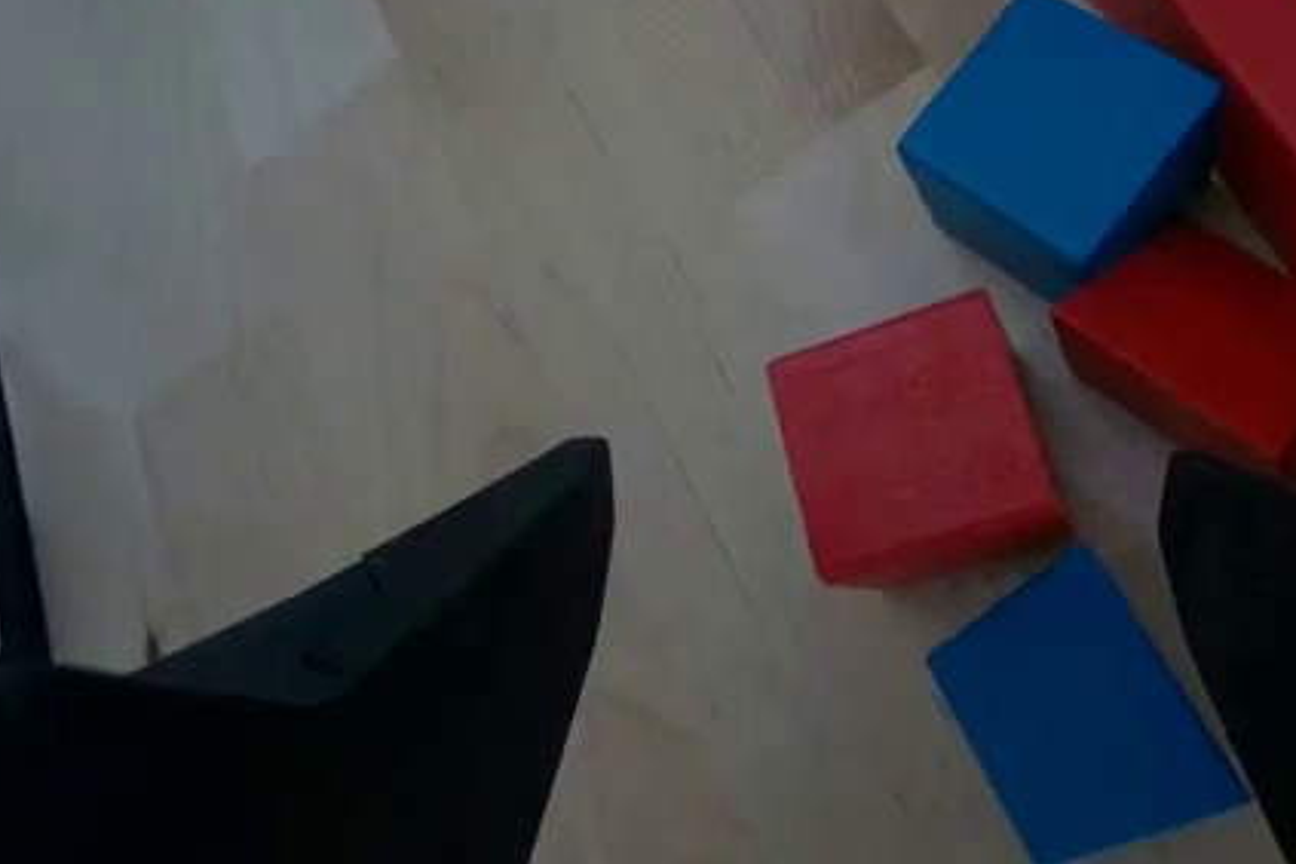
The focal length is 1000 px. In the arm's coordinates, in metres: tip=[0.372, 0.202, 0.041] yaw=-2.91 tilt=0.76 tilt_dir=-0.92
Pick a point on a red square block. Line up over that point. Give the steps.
Red square block: pixel (914, 430)
Going straight down, the gripper lands at: (912, 501)
Gap right in the image ≈ 0.001 m
Gap up in the image ≈ 0.009 m
Image right, in the arm's axes = (cos(yaw), sin(yaw)) = (cos(-2.91), sin(-2.91)) = (-0.973, -0.230)
Image up, in the arm's axes = (-sin(yaw), cos(yaw)) = (0.230, -0.973)
Move = gap right · image right + gap up · image up = 0.001 · (-0.973, -0.230) + 0.009 · (0.230, -0.973) = (0.001, -0.009) m
New position = tip + move = (0.372, 0.202) + (0.001, -0.009) = (0.373, 0.193) m
Length of the move = √(0.001² + (-0.009)²) = 0.009 m
Already lined up (within 0.02 m)? 0.009 < 0.02, so yes
